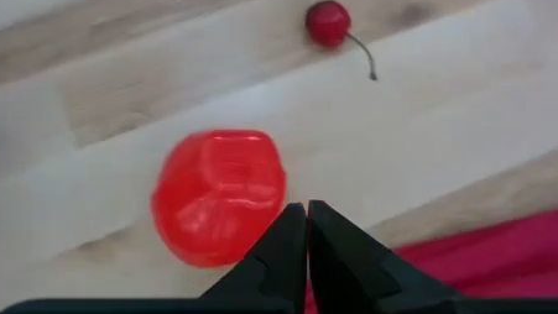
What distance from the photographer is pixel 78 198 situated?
0.190 m

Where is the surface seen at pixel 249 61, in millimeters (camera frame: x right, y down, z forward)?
(-15, -49, 203)

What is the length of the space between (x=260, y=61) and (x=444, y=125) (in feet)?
0.332

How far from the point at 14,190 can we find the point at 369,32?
0.194m

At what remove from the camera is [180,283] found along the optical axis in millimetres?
192

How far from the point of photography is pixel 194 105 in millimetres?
199

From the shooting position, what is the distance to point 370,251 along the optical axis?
0.076 meters

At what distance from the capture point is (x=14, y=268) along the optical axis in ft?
0.607

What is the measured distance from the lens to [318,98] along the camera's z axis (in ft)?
0.673

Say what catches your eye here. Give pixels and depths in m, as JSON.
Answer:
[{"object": "red cloth", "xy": [536, 255], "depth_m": 0.203}, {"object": "cherry", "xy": [328, 24], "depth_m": 0.193}, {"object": "larger red toy vegetable", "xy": [218, 195], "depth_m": 0.145}]

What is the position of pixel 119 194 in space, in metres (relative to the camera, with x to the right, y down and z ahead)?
(-0.078, 0.018, 0.192)

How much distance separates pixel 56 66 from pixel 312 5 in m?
0.131

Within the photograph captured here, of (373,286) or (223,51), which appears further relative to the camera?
(223,51)

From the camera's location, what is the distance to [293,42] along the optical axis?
8.11 inches

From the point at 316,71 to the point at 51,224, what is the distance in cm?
15.0

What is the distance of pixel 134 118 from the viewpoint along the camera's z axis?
0.195m

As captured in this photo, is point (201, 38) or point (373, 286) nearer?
point (373, 286)
